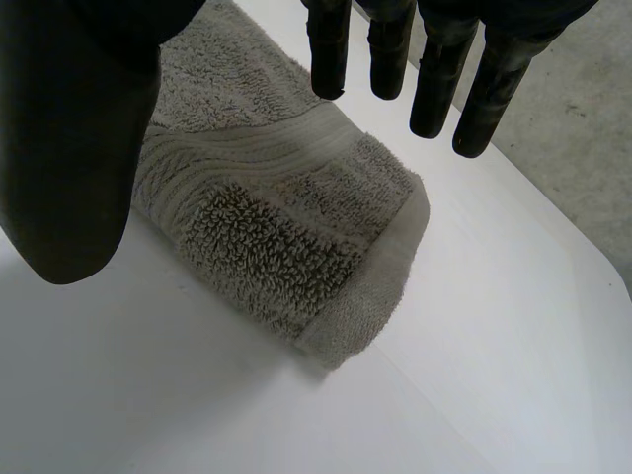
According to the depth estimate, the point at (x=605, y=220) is 58.5 cm from the camera.
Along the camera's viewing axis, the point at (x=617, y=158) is 54.9 cm out.
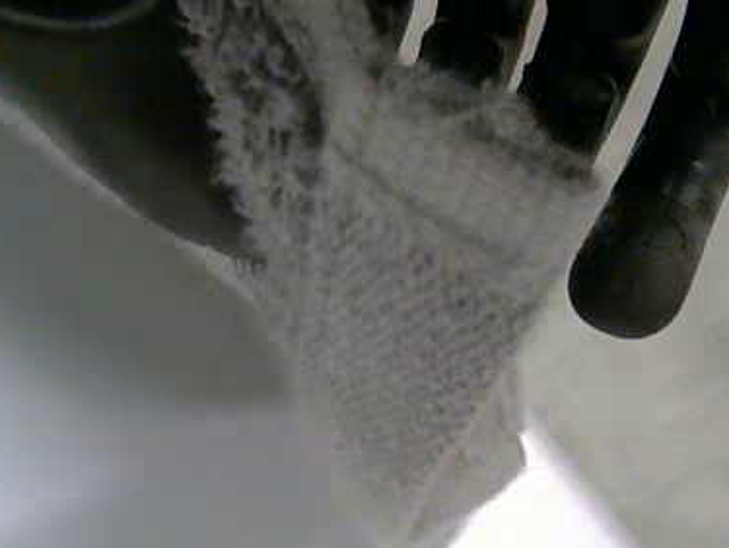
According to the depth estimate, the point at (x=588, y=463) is 59.5 cm from the camera.
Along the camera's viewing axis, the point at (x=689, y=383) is 55.9 cm out.
